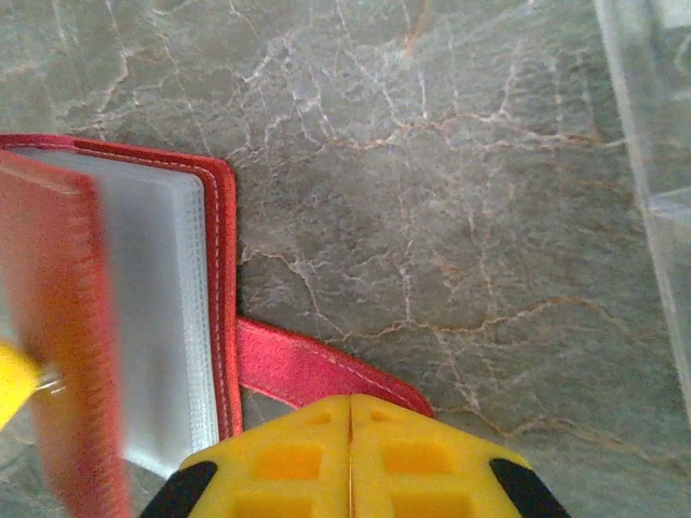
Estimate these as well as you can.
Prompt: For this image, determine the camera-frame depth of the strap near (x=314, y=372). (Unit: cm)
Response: approximately 10.1 cm

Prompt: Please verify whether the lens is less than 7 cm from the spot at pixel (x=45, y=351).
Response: no

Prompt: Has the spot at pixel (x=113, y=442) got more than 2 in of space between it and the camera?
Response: yes

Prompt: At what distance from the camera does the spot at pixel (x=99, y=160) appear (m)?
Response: approximately 0.105 m

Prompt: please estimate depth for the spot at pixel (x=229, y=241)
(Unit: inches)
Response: approximately 4.0 in

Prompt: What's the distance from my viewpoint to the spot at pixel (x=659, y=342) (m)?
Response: approximately 0.071 m

